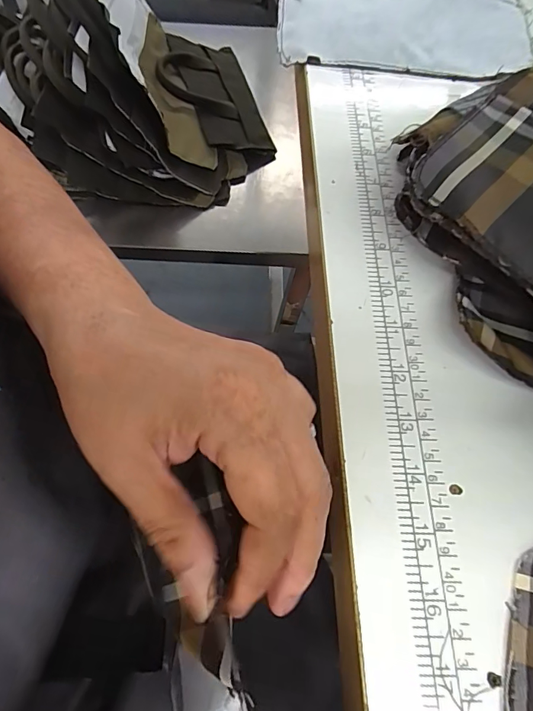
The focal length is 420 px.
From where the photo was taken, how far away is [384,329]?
23.0 centimetres

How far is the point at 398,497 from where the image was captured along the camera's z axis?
19.6 cm

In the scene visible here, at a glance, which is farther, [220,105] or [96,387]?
[220,105]

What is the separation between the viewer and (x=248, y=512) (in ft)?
0.45

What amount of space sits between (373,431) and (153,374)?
115 mm

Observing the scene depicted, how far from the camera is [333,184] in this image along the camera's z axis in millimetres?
271

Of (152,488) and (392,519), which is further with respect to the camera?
(392,519)

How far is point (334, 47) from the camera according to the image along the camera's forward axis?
316mm

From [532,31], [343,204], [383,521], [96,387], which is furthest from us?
[532,31]

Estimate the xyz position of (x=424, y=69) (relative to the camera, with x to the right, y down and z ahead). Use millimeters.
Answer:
(115, -211, 321)

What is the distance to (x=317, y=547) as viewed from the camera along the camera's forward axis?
157 mm

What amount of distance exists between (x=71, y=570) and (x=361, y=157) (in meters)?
0.29

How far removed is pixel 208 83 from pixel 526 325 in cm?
63.5

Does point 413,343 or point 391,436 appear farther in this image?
point 413,343

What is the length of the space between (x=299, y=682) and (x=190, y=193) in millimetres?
550

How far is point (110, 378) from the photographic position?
0.479 feet

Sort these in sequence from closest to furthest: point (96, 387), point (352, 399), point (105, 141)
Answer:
point (96, 387), point (352, 399), point (105, 141)

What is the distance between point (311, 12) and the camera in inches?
13.30

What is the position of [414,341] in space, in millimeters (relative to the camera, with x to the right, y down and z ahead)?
(77, -7, 229)

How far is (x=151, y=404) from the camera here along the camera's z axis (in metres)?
0.14

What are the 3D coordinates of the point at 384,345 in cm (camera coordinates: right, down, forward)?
(6.1, -0.5, 22.7)

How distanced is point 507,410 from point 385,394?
59 millimetres

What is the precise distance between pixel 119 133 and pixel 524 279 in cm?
48.8
